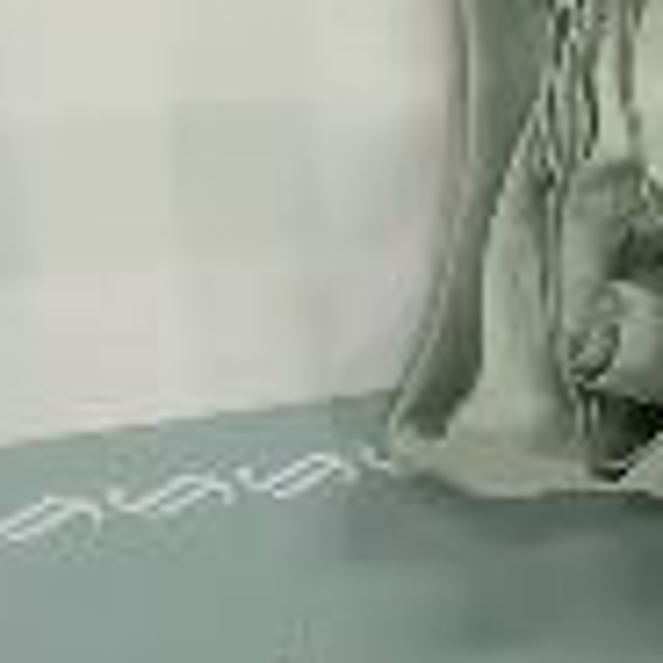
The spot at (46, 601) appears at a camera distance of 417 millimetres.
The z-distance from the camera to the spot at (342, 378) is 450 millimetres.
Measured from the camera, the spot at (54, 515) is 419 millimetres away.
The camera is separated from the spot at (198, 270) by 436 millimetres.
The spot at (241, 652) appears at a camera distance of 435 millimetres.
